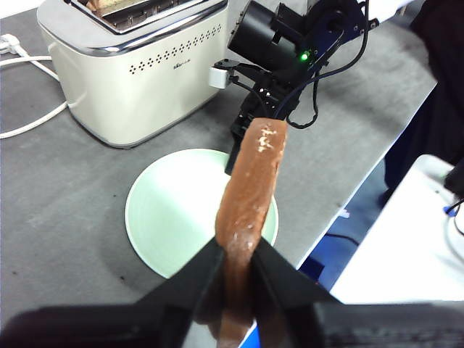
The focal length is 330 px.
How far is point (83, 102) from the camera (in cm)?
45.8
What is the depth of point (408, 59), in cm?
77.8
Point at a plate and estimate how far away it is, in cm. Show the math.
Location: (174, 210)
Edges: (155, 271), (188, 149)
Apparent size = sqrt((188 - 155)**2 + (271 - 149)**2) = 126 px
Physical size ~ 18.2 cm
Distance from the camera = focal length * physical size / apparent size = 330 * 18.2 / 126 = 47.7 cm
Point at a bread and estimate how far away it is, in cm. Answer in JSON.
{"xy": [250, 181], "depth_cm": 11.5}
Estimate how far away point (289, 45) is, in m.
0.390
